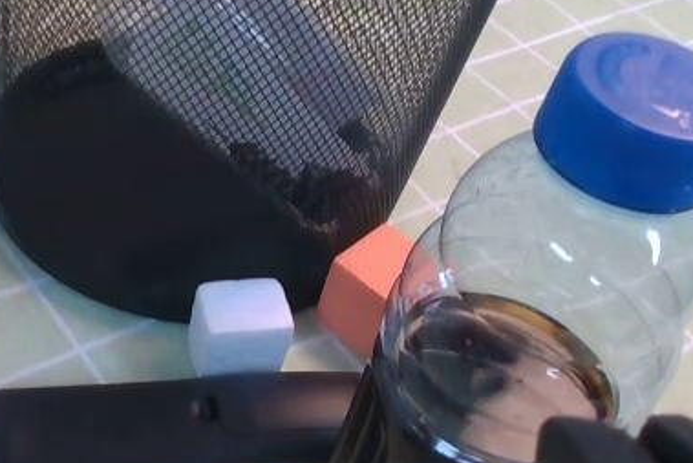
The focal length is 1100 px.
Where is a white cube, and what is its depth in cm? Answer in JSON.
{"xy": [240, 323], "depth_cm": 40.0}
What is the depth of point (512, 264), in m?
0.253
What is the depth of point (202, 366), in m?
0.410
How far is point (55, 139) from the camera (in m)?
0.399
